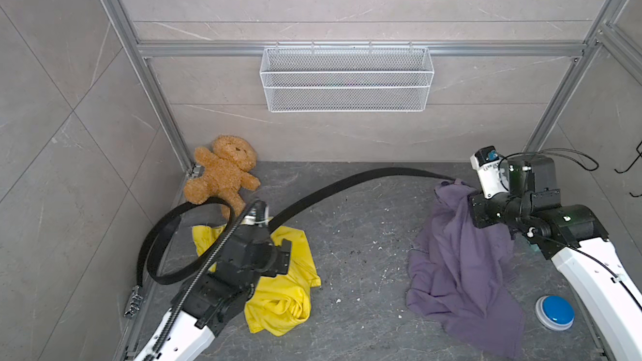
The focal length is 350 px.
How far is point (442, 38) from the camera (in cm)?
92.5
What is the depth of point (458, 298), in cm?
88.4
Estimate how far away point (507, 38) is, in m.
0.925
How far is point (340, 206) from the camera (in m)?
1.117
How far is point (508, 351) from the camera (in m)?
0.836
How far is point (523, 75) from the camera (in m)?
1.013
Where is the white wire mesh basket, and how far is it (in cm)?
(285, 79), 91.0 cm
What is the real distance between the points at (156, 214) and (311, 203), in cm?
46.8
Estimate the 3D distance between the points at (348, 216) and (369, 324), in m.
0.337
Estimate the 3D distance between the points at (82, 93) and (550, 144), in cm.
131.8
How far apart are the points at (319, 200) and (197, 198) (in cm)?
33.9
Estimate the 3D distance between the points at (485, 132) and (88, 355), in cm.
124.3
